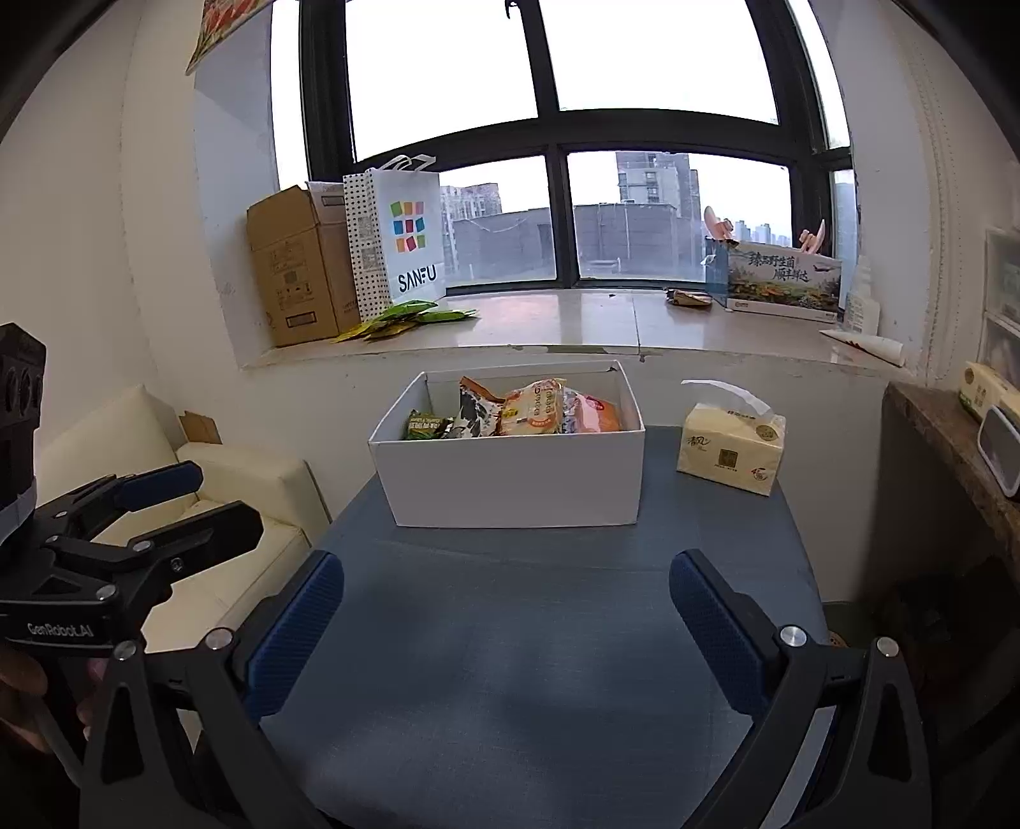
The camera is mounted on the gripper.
(1) The camera defines the axes x forward, y left, z up. What's the position of the tissue pack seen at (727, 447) relative to it in m?
Solution: (0.420, -0.272, -0.007)
